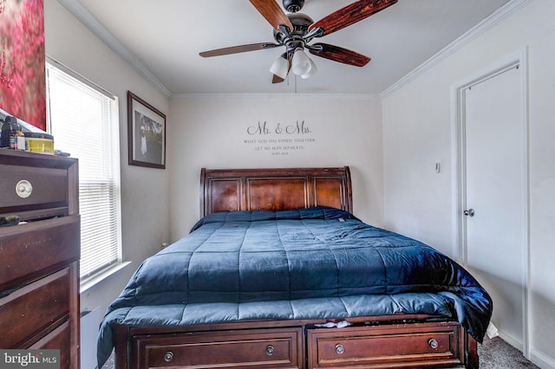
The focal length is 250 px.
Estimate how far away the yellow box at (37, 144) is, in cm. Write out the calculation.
Edge pixels: (25, 142), (54, 142)
Real span ≈ 10.1 cm
Span in the image = 54 - 25 = 29 px
Distance from the camera = focal length × real span / span in the image = 250 × 10.1 / 29 = 87.1 cm
